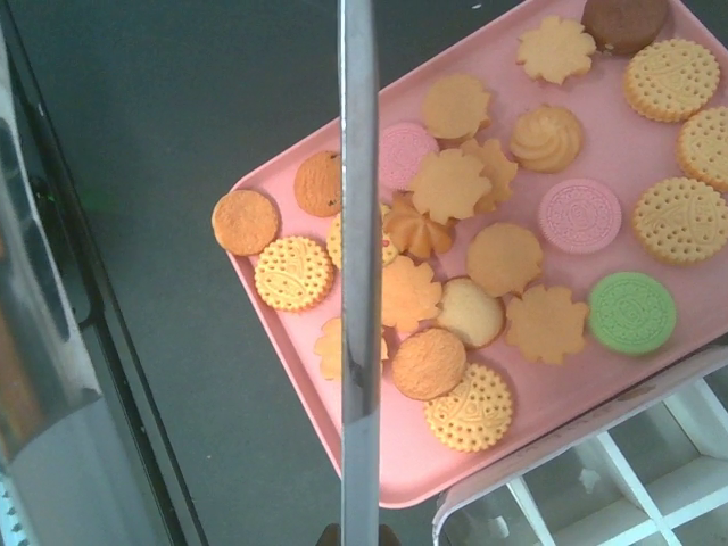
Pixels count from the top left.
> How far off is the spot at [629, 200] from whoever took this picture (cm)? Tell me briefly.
28.0cm from the camera.
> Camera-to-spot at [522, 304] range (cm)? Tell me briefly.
Roughly 26.8cm from the viewpoint.
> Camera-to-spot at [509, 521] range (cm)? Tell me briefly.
About 25.9cm.
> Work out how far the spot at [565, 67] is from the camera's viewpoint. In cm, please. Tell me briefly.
Around 28.9cm.
